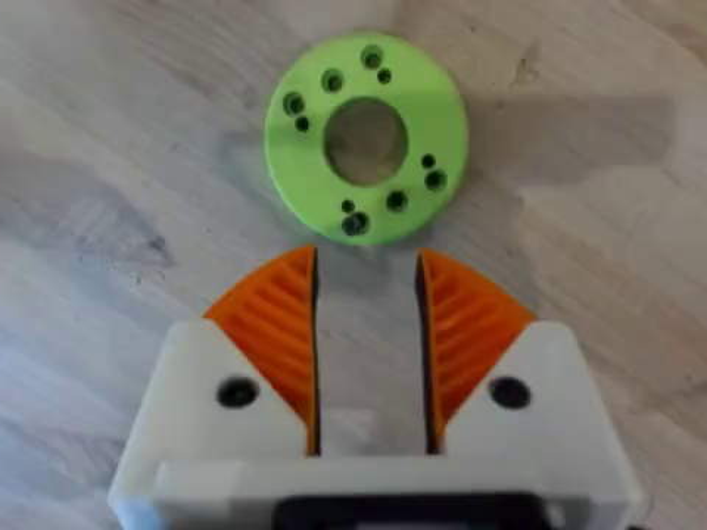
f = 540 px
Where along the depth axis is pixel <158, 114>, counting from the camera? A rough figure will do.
Around 25 cm

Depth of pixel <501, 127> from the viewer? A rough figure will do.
Around 24 cm

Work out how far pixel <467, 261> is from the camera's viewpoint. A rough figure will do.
Around 25 cm

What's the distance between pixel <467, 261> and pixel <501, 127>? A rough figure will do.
Around 6 cm

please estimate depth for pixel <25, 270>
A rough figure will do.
Around 27 cm

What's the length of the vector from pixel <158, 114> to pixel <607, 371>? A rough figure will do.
Around 25 cm

